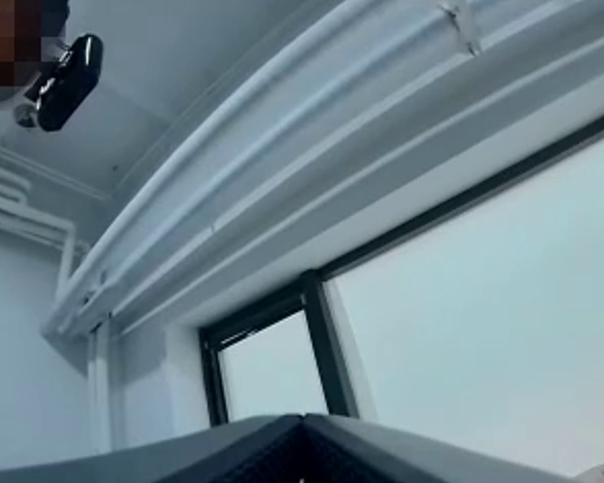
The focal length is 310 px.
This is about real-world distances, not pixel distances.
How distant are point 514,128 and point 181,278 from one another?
179.5cm

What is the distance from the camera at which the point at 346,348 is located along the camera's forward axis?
1402 mm

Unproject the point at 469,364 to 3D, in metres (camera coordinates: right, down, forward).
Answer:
(0.659, 0.476, 1.060)

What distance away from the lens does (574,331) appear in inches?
33.94

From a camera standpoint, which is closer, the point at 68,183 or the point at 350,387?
the point at 350,387

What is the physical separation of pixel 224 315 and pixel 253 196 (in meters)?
0.892

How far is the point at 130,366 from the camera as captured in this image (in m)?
1.961

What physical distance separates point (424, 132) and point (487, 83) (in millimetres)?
309

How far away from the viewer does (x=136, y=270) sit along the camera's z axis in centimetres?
154.5

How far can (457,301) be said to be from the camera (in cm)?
116.7

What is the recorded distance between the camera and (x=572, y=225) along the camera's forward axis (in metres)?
0.964

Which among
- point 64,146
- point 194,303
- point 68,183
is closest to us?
point 194,303

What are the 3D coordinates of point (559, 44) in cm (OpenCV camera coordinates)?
(93.5, -75.3, 84.3)

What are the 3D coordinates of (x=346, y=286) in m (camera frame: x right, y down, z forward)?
(0.220, 0.224, 1.513)

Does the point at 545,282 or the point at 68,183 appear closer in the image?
the point at 545,282

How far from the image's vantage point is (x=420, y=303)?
4.139 feet

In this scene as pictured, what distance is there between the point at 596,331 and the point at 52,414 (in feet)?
10.322

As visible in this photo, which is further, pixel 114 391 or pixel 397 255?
pixel 114 391

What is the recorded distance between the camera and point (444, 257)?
1.251 m

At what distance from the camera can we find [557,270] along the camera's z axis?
959 mm

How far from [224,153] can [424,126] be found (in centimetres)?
75.3

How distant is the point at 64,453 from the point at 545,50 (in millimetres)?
3476

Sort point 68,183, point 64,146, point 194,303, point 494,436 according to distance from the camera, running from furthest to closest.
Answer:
point 68,183
point 64,146
point 194,303
point 494,436
